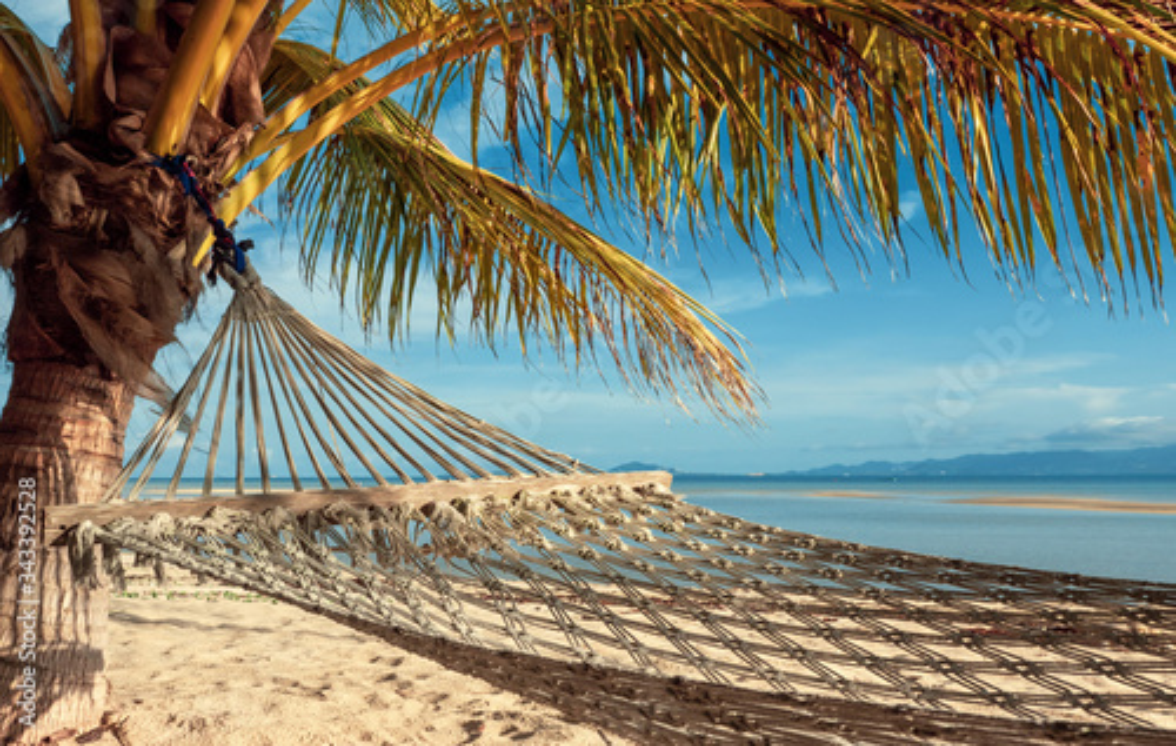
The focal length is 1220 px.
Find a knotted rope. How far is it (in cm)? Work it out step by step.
Position in the image: (219, 229)
Endpoints: (172, 156), (238, 274)
Span in the image = √((238 − 172)² + (274 − 156)²) = 135 px
Actual span ≈ 23.0 cm
Depth = focal length × actual span / span in the image = 1220 × 23.0 / 135 = 207.9 cm
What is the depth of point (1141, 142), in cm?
187.7
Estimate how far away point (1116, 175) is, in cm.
188.1
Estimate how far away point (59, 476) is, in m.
1.972
